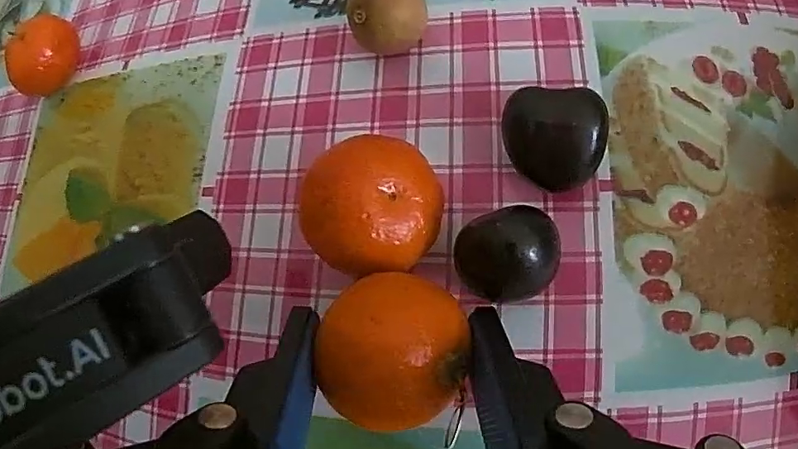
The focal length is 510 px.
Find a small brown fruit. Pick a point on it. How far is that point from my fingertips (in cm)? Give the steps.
Where the fingertips would meet: at (392, 330), depth ~ 12.9 cm
Small brown fruit: at (388, 9), depth ~ 14.1 cm
Ahead = object depth - fingertip depth = 14.1 - 12.9 = 1.2 cm
Right of the fingertips ~ -0.1 cm
Down from the fingertips ~ -8.9 cm
Distance = sqrt(ahead**2 + right**2 + down**2) = sqrt(1.2**2 + (-0.1)**2 + (-8.9)**2) = 9.0 cm
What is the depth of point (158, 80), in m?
0.186
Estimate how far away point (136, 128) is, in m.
0.181
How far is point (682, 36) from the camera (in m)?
0.138
